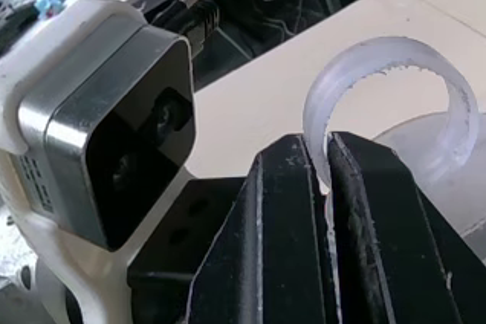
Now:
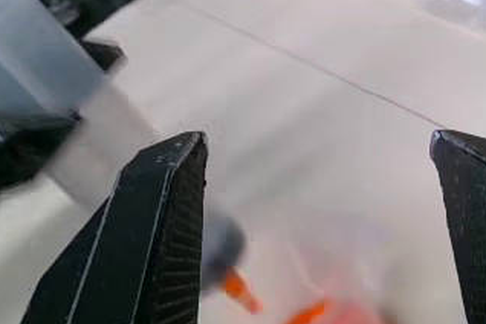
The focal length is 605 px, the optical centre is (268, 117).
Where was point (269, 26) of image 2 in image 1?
out of view
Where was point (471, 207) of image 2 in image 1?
on the gripper
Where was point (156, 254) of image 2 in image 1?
on the gripper
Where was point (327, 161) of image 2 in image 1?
out of view
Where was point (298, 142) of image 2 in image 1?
out of view
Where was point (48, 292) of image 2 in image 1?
on the gripper
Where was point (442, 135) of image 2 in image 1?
on the gripper
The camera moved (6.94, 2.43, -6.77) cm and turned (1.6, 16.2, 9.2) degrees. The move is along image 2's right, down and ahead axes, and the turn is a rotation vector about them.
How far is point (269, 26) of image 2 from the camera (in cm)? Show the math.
In image 1: out of view, so can't triangulate
Estimated depth ≈ 57.4 cm
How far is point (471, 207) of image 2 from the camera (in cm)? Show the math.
In image 1: it moves with the camera, so can't triangulate
Estimated depth ≈ 8.6 cm
